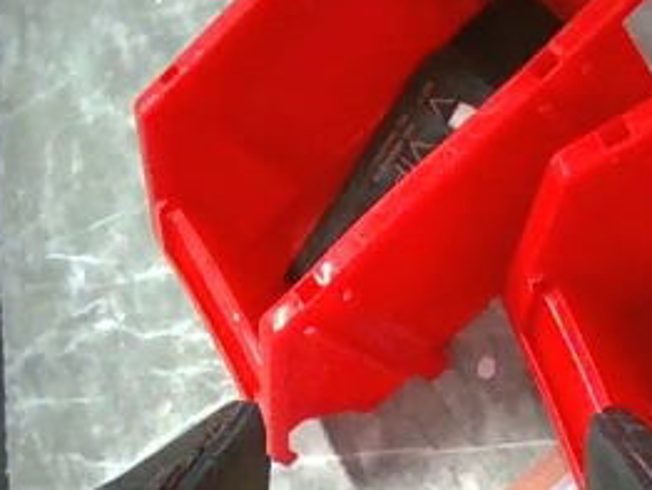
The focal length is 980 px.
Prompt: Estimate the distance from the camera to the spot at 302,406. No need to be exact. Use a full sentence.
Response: Relative to the camera, the spot at 302,406 sits at a depth of 31 cm.

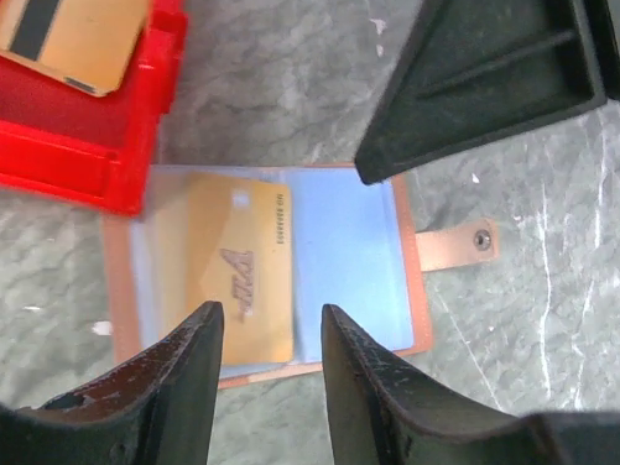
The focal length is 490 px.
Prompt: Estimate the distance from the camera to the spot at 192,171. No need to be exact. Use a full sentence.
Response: Relative to the camera, the spot at 192,171 sits at a depth of 23 cm.

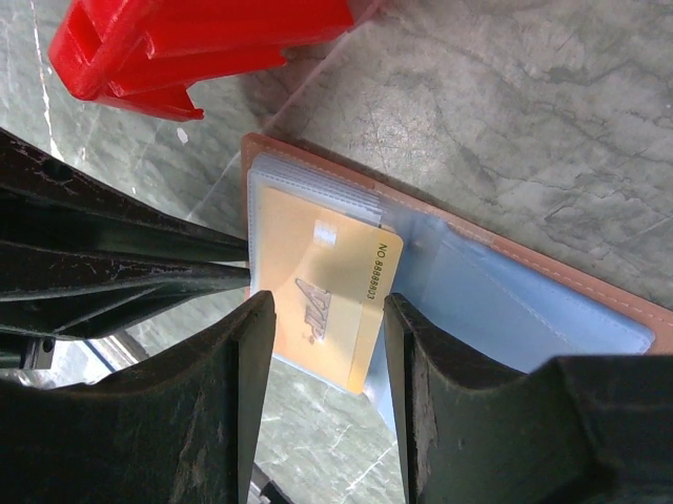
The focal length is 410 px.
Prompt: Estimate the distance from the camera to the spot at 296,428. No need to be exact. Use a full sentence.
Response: Relative to the camera, the spot at 296,428 sits at a depth of 25 cm.

